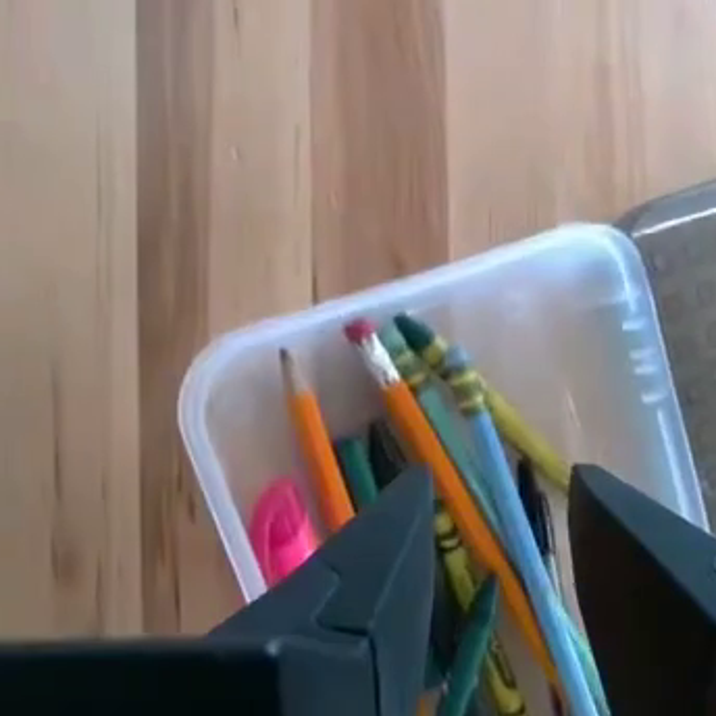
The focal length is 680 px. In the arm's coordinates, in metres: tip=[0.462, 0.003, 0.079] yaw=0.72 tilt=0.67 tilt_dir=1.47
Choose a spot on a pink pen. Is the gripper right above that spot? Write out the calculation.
Pink pen: pixel (284, 538)
Going straight down, the gripper lands at: (333, 468)
Error right in the image ≈ -0.013 m
Error up in the image ≈ -0.016 m
Image right, in the arm's axes = (cos(yaw), sin(yaw)) = (cos(0.72), sin(0.72)) = (0.752, 0.659)
Image up, in the arm's axes = (-sin(yaw), cos(yaw)) = (-0.659, 0.752)
Move = error right * image right + error up * image up = -0.013 * (0.752, 0.659) + (-0.016) * (-0.659, 0.752) = (0.001, -0.021) m
Goal = tip + move = (0.462, 0.003) + (0.001, -0.021) = (0.463, -0.018) m
Distance to move = sqrt(0.001^2 + (-0.021)^2) = 0.021 m
Lined up (within 0.02 m)? 0.021 >= 0.02, so no
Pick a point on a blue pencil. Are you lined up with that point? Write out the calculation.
Blue pencil: pixel (463, 381)
Going straight down, the gripper lands at: (333, 468)
Error right in the image ≈ 0.036 m
Error up in the image ≈ 0.024 m
Image right, in the arm's axes = (cos(yaw), sin(yaw)) = (cos(0.72), sin(0.72)) = (0.752, 0.659)
Image up, in the arm's axes = (-sin(yaw), cos(yaw)) = (-0.659, 0.752)
Move = error right * image right + error up * image up = 0.036 * (0.752, 0.659) + 0.024 * (-0.659, 0.752) = (0.011, 0.042) m
Goal = tip + move = (0.462, 0.003) + (0.011, 0.042) = (0.473, 0.045) m
Distance to move = sqrt(0.011^2 + 0.042^2) = 0.043 m
Lined up (within 0.02 m)? 0.043 >= 0.02, so no
